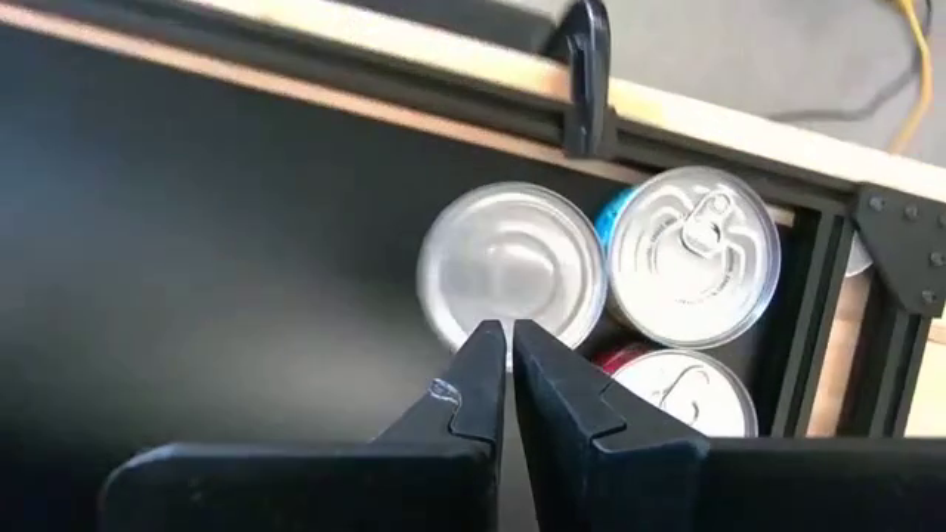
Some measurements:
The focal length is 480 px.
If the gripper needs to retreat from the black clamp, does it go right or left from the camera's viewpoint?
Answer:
left
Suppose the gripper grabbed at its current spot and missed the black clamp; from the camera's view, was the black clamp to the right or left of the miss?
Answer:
right
